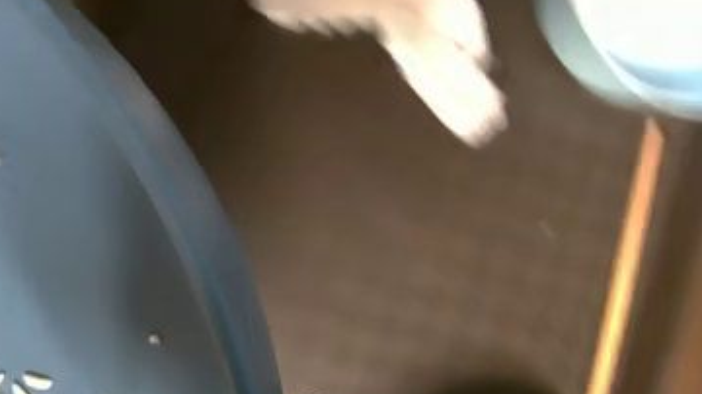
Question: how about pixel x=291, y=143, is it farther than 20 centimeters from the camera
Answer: Yes.

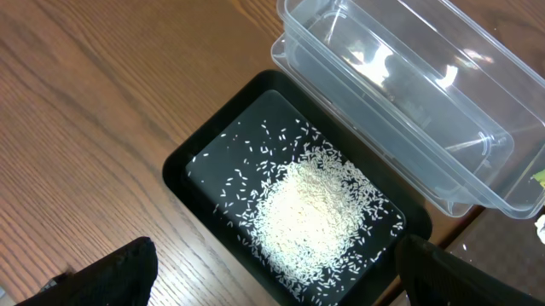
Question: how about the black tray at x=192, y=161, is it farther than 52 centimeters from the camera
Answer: No.

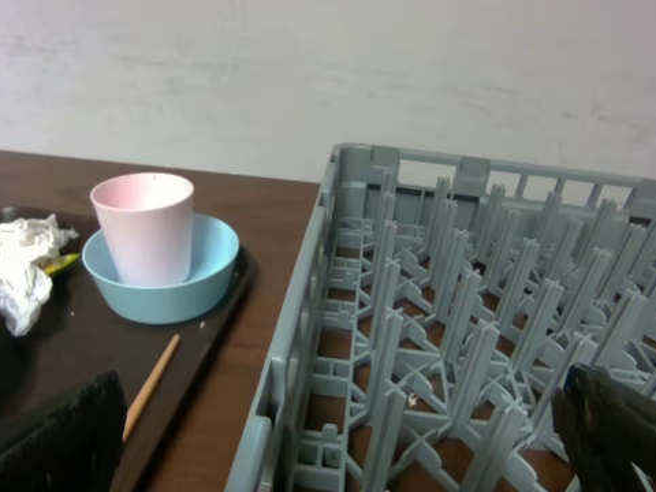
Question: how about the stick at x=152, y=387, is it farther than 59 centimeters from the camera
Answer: No.

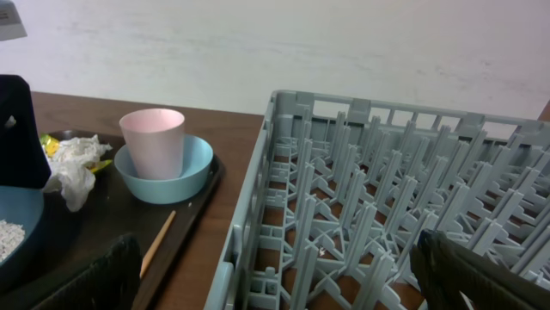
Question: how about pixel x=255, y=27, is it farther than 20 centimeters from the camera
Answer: Yes.

